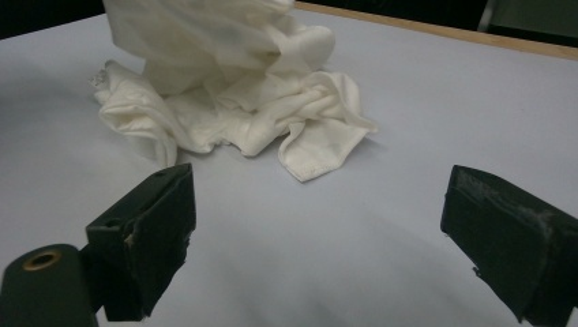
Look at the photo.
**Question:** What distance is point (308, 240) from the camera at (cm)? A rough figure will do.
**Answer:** 16 centimetres.

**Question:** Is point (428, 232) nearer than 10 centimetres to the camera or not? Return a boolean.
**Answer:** false

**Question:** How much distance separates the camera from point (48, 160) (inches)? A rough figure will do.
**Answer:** I'd say 9 inches.

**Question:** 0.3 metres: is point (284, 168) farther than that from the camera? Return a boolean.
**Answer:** false

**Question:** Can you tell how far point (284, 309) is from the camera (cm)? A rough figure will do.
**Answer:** It's about 14 centimetres away.

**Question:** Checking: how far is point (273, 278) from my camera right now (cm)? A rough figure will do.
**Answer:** It's about 15 centimetres away.

